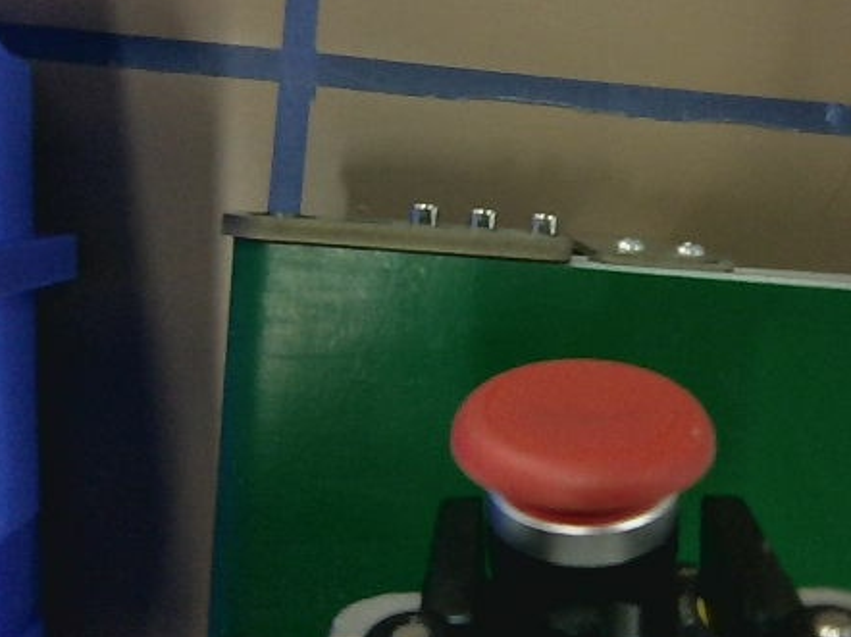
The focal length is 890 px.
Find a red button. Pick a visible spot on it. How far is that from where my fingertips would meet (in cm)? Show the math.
Where the fingertips would meet: at (590, 551), depth ~ 16.0 cm
Red button: at (582, 441), depth ~ 14.3 cm
Ahead = object depth - fingertip depth = 14.3 - 16.0 = -1.7 cm
Right of the fingertips ~ -0.3 cm
Down from the fingertips ~ -2.4 cm
Straight-line distance = sqrt(ahead**2 + right**2 + down**2) = sqrt((-1.7)**2 + (-0.3)**2 + (-2.4)**2) = 3.0 cm
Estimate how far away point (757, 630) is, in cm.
11.9
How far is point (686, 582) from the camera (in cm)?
15.0
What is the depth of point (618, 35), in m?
0.268
